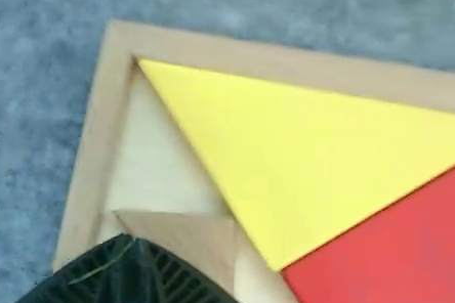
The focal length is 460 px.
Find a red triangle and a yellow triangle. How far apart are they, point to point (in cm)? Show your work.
Red triangle: pixel (398, 274), depth: about 11.5 cm
Yellow triangle: pixel (285, 152), depth: about 12.2 cm
Offset in the image plane: about 4.0 cm
Depth offset = 12.2 - 11.5 = 0.7 cm
Distance = sqrt(offset in the image plane^2 + depth offset^2) = sqrt(4.0^2 + 0.7^2) = 4.1 cm
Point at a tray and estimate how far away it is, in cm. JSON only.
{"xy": [88, 152], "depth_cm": 13.2}
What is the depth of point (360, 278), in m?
0.116
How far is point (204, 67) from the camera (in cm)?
12.7
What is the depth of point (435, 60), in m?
0.124
